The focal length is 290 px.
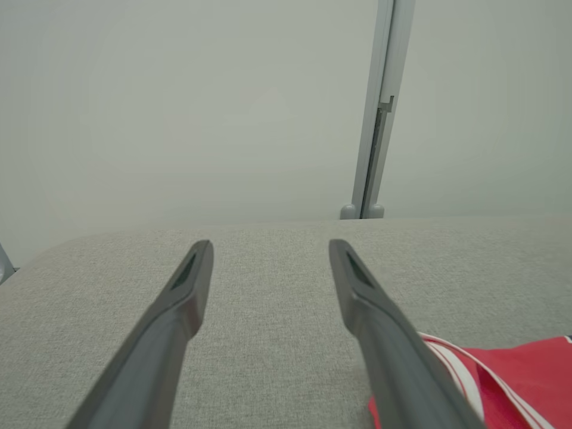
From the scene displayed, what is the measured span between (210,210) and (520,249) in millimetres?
628

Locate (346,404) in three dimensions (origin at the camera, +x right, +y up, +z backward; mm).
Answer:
(40, -126, -187)

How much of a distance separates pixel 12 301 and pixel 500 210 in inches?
41.11

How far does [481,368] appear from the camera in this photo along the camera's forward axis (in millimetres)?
176

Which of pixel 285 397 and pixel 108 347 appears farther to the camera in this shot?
pixel 108 347

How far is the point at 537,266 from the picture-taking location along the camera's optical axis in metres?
0.321

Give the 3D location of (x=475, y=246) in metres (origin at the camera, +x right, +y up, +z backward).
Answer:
(0.234, -0.040, -0.362)

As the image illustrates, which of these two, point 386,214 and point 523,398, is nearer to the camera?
point 523,398

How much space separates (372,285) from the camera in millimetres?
81

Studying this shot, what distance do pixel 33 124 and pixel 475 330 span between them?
862 millimetres

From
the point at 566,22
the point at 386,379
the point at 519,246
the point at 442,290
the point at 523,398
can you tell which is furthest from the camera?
the point at 566,22

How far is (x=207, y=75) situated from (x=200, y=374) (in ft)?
1.911

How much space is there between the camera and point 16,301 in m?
0.287

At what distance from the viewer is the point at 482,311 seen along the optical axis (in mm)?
258

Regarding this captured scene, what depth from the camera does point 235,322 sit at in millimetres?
249

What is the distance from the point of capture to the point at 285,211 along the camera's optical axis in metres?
0.773

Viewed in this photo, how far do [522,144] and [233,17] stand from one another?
0.740m

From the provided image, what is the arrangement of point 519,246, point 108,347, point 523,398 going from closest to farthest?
point 523,398, point 108,347, point 519,246

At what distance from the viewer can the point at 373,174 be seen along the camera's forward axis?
0.751 m

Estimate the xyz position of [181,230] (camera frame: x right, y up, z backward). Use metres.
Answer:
(-0.153, -0.024, -0.422)

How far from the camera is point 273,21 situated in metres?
0.577

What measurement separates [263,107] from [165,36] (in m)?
0.231

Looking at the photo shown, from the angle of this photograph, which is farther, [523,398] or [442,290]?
[442,290]
